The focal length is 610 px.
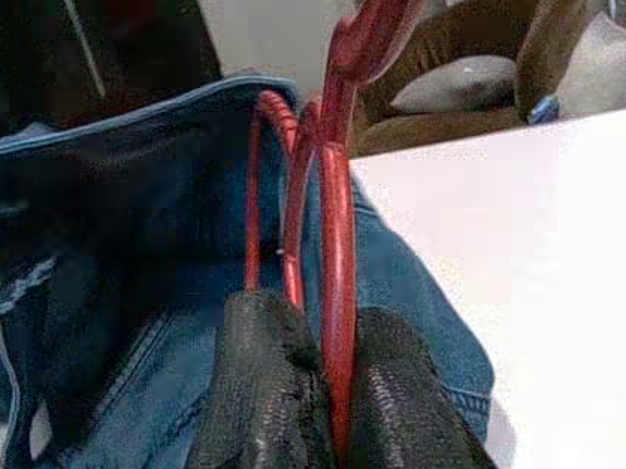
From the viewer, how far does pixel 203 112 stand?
0.770 feet

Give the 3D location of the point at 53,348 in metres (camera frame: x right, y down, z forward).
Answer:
(-0.143, 0.063, 0.319)

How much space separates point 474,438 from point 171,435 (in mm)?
264

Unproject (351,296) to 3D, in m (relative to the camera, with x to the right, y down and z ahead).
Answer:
(0.005, 0.008, 0.075)

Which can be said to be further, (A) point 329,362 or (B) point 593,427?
(B) point 593,427

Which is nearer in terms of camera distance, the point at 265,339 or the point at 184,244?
the point at 265,339

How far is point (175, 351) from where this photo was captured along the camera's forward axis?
0.329m

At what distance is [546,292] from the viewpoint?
0.368m

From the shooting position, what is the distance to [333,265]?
0.250 feet

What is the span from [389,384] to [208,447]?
0.86 inches

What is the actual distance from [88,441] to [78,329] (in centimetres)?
6.2

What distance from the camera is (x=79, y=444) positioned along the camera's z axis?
0.315m

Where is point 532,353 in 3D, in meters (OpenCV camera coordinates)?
(0.114, 0.062, 0.319)

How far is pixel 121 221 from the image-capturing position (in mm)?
305

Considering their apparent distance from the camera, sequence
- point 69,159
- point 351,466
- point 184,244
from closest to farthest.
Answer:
point 351,466 < point 69,159 < point 184,244

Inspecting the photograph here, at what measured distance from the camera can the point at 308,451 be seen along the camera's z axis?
0.198 feet

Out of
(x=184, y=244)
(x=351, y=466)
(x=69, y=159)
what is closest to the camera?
(x=351, y=466)

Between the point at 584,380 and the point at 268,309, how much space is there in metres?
0.257

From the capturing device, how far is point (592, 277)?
371 mm

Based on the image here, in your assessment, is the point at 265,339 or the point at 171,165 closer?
the point at 265,339

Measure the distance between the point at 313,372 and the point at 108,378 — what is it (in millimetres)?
298

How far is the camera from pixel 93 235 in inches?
11.95
